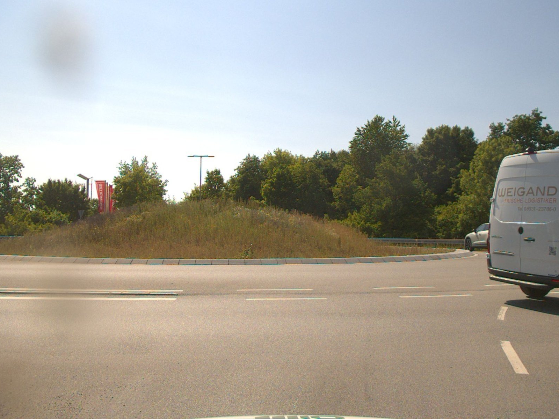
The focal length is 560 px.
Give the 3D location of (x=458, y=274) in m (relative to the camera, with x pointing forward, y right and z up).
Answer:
(15.03, 4.74, -1.65)

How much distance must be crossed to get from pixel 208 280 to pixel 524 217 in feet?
22.2

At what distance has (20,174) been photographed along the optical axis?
60260mm

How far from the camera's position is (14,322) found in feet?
25.5

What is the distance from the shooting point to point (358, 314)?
8660 millimetres

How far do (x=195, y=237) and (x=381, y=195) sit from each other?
111 ft

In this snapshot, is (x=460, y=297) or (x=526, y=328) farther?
(x=460, y=297)

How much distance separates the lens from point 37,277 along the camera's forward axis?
13.8 metres

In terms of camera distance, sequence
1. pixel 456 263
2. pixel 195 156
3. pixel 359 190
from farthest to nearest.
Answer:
pixel 359 190 > pixel 195 156 > pixel 456 263

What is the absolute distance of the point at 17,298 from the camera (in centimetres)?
993

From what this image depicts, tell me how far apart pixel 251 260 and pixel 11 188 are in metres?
48.9

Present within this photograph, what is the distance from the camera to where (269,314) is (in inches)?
335

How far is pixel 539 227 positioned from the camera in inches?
367

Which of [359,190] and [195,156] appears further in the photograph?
[359,190]

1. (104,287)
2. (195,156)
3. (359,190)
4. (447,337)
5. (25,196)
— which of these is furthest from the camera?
(359,190)

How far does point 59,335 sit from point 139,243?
18.6 m

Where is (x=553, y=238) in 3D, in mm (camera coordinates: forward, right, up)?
(9095, 4385, -438)

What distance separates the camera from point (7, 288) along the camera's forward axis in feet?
37.7

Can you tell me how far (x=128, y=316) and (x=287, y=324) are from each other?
2.32 m

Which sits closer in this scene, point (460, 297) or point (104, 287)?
point (460, 297)

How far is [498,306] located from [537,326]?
5.90ft

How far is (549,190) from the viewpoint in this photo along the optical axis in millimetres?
9232

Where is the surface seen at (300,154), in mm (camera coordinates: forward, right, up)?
(79399, 3003, 7397)
